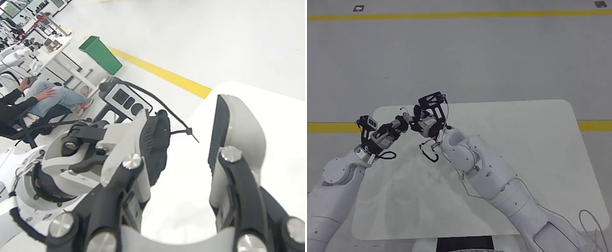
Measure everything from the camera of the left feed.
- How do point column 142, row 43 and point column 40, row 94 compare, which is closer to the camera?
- point column 40, row 94
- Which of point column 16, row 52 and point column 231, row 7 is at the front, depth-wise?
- point column 231, row 7
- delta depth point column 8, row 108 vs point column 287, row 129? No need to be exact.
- about 1.5 m
